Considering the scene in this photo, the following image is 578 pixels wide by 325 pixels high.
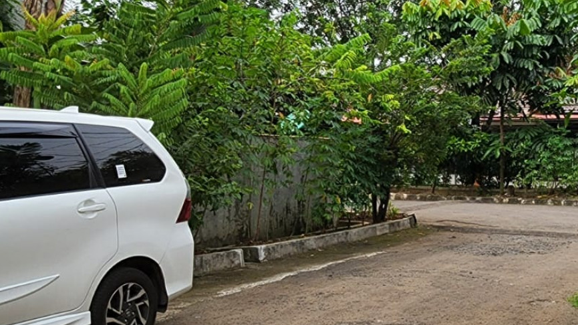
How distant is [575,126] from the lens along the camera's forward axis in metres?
24.2

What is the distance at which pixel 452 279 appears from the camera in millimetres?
8469

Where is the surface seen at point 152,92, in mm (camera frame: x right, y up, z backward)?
(-1306, 673, -7201)

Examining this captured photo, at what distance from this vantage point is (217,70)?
8588 mm

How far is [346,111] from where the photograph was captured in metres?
11.9

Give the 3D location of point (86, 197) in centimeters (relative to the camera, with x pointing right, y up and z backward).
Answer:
(-139, -24, -520)

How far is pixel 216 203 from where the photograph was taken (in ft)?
28.9

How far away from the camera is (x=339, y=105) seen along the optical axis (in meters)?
11.6

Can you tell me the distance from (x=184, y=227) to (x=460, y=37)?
1455 centimetres

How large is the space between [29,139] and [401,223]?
1023 cm

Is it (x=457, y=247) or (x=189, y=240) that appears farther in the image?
(x=457, y=247)

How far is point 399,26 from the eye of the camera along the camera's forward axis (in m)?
23.1

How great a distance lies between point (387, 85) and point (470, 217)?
5.13 meters

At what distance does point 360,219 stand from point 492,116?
10805mm

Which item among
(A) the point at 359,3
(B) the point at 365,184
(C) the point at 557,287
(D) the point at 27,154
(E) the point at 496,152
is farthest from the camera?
(A) the point at 359,3

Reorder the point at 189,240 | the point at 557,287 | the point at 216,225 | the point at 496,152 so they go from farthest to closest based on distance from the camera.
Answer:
the point at 496,152, the point at 216,225, the point at 557,287, the point at 189,240

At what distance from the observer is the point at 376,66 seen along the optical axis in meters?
13.7

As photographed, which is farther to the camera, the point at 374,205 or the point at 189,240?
the point at 374,205

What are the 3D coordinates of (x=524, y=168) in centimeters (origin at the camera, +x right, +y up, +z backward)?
(733, -20, -2219)

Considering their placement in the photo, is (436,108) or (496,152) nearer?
(436,108)

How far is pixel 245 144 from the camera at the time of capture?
9.36 metres

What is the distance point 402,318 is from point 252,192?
4.00m

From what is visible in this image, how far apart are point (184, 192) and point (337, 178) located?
6367 millimetres
